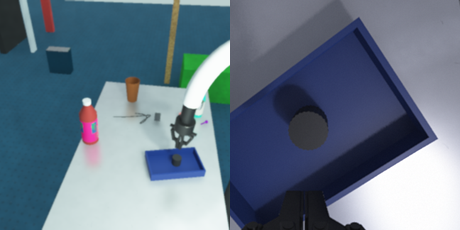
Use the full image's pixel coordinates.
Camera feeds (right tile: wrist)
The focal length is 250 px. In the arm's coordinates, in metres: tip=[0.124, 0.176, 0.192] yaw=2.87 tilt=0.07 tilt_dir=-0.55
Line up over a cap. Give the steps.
Cap: pixel (309, 128)
Going straight down, the gripper lands at: (312, 143)
Offset right in the image ≈ -0.001 m
Offset up in the image ≈ 0.023 m
Image right, in the arm's axes = (cos(yaw), sin(yaw)) = (cos(2.87), sin(2.87)) = (-0.963, 0.268)
Image up, in the arm's axes = (-sin(yaw), cos(yaw)) = (-0.268, -0.963)
Move = offset right × image right + offset up × image up = -0.001 × (-0.963, 0.268) + 0.023 × (-0.268, -0.963) = (-0.005, -0.022) m
New position = tip + move = (0.124, 0.176) + (-0.005, -0.022) = (0.119, 0.154) m
Distance to move = √((-0.005)² + (-0.022)²) = 0.023 m
Lined up before the move (within 0.02 m)? 0.023 ≥ 0.02, so no
